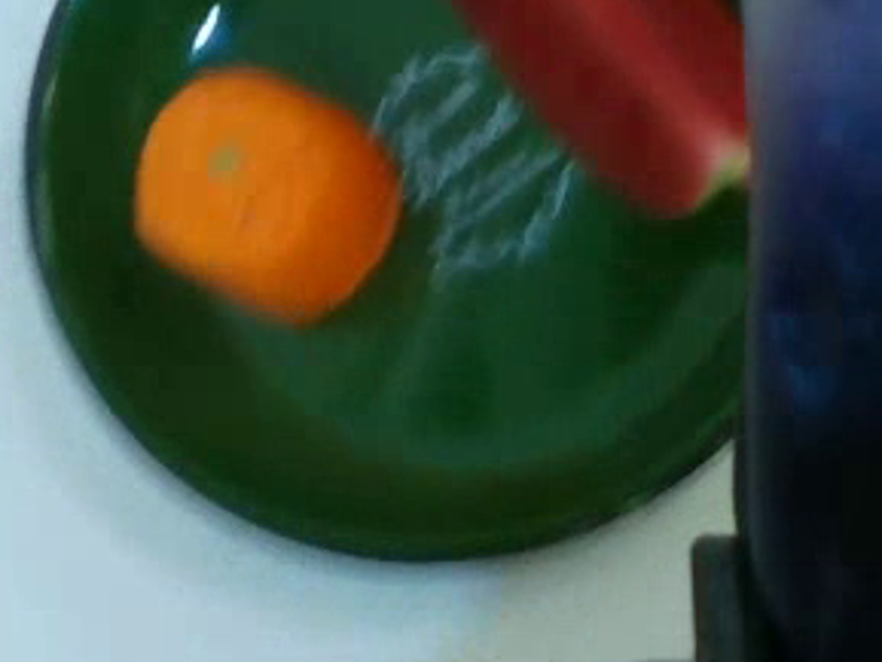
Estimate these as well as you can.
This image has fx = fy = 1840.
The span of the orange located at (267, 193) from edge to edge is 6.7cm.
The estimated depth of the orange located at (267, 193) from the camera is 44.9cm.
